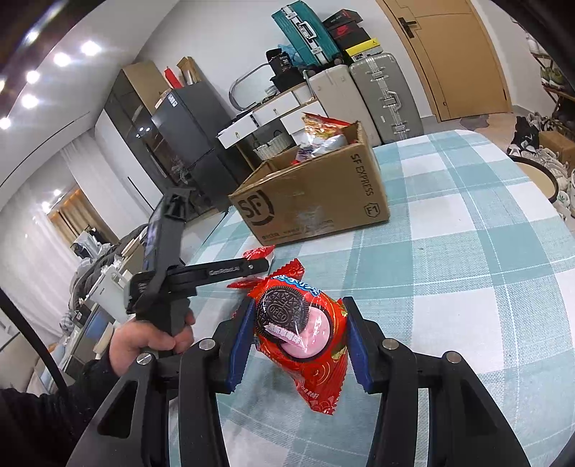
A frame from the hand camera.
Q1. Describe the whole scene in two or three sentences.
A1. A black gripper, with a person's hand on its grip at the left, holds a shiny red packet above a table with a pale blue and white striped cover. A cardboard box with more packets in it stands on the table. Behind it are suitcases, a dark fridge and a wooden door, and the room looks tilted.

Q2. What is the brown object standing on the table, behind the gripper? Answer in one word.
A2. Box

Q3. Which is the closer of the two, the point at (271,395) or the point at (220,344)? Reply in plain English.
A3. Comparing the point at (271,395) with the point at (220,344), the nearer to the camera is the point at (220,344).

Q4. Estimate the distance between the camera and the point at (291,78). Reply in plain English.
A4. In camera coordinates, the point at (291,78) has a depth of 157.4 centimeters.

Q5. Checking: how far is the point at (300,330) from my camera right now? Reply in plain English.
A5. Looking through the camera, the point at (300,330) is about 10.3 centimeters away.

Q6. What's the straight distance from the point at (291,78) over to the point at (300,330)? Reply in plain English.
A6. The segment joining the point at (291,78) and the point at (300,330) has a length of 216.7 centimeters.

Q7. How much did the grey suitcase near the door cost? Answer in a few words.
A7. Can't tell from the photo.

